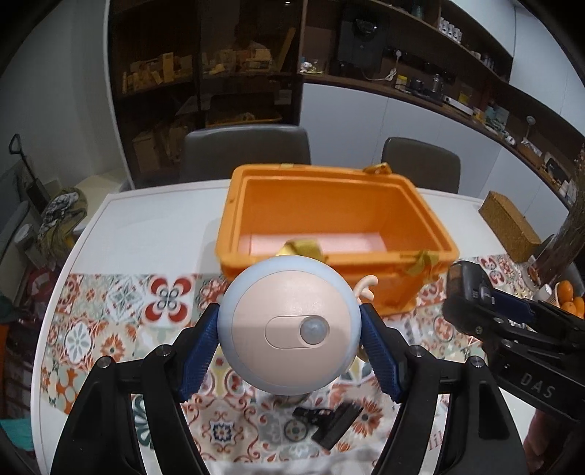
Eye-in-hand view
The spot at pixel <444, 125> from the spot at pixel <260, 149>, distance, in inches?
Close to 40.9 in.

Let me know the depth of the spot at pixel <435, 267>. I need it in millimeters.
I'd say 233 mm.

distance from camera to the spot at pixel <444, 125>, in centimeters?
About 86.8 cm.

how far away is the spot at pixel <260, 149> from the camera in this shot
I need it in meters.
Maybe 0.586 m.

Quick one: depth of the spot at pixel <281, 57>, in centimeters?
The depth is 68.4 cm.

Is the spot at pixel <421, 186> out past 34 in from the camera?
no

